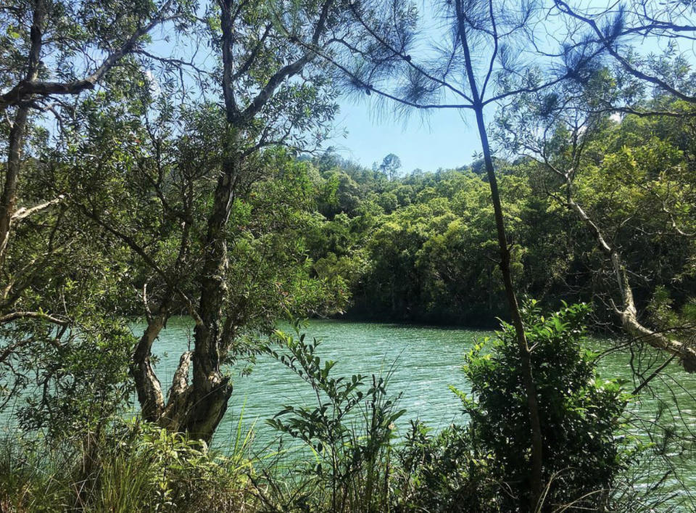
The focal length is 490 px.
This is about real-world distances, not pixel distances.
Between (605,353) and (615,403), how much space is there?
0.88 feet

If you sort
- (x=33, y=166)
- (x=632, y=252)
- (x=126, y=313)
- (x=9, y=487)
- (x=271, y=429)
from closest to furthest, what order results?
(x=9, y=487)
(x=33, y=166)
(x=126, y=313)
(x=271, y=429)
(x=632, y=252)

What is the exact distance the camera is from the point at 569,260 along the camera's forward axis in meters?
20.7

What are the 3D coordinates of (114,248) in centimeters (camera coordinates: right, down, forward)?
(-172, -6, 360)

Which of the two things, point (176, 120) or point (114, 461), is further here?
point (176, 120)

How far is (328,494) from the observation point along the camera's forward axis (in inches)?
82.9

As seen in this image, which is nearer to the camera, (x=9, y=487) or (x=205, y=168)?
(x=9, y=487)

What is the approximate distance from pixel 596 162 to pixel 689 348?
292 inches

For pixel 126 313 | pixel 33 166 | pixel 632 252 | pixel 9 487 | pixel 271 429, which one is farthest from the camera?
pixel 632 252

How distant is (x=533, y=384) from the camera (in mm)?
2105

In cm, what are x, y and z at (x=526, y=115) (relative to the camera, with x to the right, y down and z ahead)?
(162, -128, 443)

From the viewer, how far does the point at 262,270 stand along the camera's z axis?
4.96m

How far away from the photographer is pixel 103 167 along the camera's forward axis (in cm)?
306

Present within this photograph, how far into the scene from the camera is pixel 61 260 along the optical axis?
3.44 meters

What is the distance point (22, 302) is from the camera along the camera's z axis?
3.46m

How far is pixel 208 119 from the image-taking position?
358 centimetres

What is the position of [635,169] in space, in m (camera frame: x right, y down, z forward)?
(2.96, -0.90, 5.03)

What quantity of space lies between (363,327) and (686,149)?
23038 mm

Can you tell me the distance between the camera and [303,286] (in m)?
5.33

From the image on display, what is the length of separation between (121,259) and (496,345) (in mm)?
2862

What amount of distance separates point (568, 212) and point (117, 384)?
17693mm

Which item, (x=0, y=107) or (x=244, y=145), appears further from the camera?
(x=244, y=145)

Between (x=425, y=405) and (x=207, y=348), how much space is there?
7.48 meters
